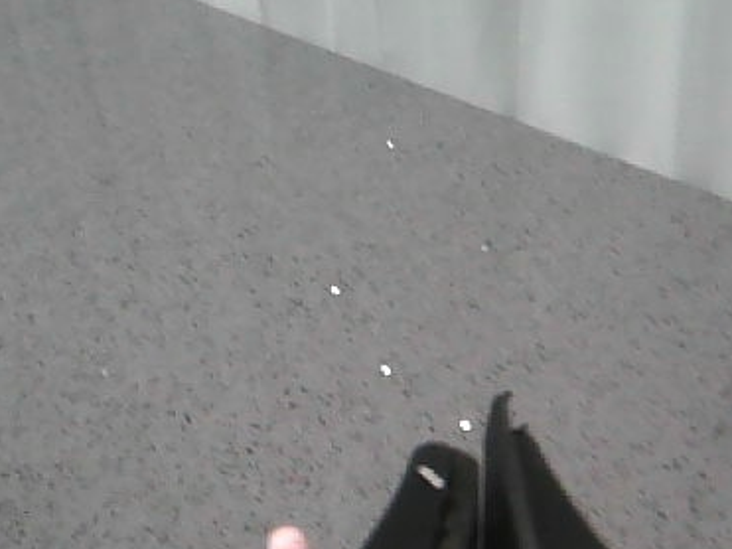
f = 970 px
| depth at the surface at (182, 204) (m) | 0.650 |
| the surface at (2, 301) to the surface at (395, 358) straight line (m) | 0.232 |
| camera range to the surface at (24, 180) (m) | 0.682 |
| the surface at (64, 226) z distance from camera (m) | 0.637 |
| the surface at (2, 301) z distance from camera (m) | 0.582 |
